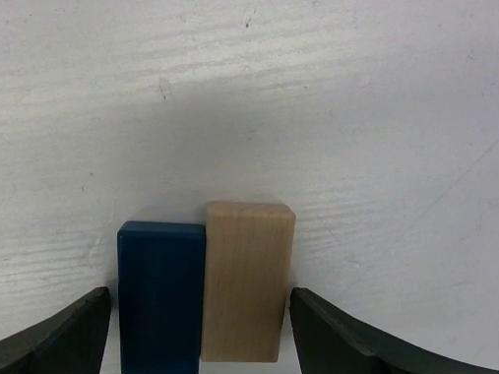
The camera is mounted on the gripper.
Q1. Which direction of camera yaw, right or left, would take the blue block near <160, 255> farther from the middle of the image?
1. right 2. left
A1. 1

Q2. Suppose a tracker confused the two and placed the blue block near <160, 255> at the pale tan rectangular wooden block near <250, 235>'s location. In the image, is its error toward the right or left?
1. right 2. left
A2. 1

